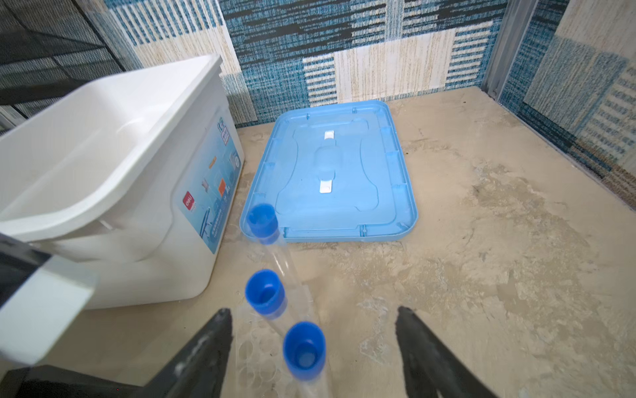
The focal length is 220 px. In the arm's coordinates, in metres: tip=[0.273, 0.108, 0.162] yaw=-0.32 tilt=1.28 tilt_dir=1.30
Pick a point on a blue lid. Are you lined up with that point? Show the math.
Blue lid: pixel (303, 343)
Spot straight below the gripper: (312, 324)
Offset right in the image ≈ -0.002 m
Offset up in the image ≈ -0.009 m
Image right, in the arm's axes = (cos(yaw), sin(yaw)) = (cos(-0.32), sin(-0.32)) = (0.949, -0.315)
Image up, in the arm's axes = (-sin(yaw), cos(yaw)) = (0.315, 0.949)
Move = offset right × image right + offset up × image up = -0.002 × (0.949, -0.315) + (-0.009) × (0.315, 0.949) = (-0.005, -0.008) m
Target = tip + move = (0.273, 0.108) + (-0.005, -0.008) = (0.268, 0.100) m
Length of the move = √((-0.005)² + (-0.008)²) = 0.009 m
Lined up (within 0.02 m)? 0.009 < 0.02, so yes
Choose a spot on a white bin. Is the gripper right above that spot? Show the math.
White bin: pixel (122, 166)
Spot straight below the gripper: (312, 324)
Offset right in the image ≈ -0.137 m
Offset up in the image ≈ 0.102 m
Image right, in the arm's axes = (cos(yaw), sin(yaw)) = (cos(-0.32), sin(-0.32)) = (0.949, -0.315)
Image up, in the arm's axes = (-sin(yaw), cos(yaw)) = (0.315, 0.949)
Move = offset right × image right + offset up × image up = -0.137 × (0.949, -0.315) + 0.102 × (0.315, 0.949) = (-0.098, 0.140) m
Target = tip + move = (0.273, 0.108) + (-0.098, 0.140) = (0.175, 0.248) m
Length of the move = √((-0.098)² + 0.140²) = 0.171 m
Lined up (within 0.02 m)? 0.171 ≥ 0.02, so no
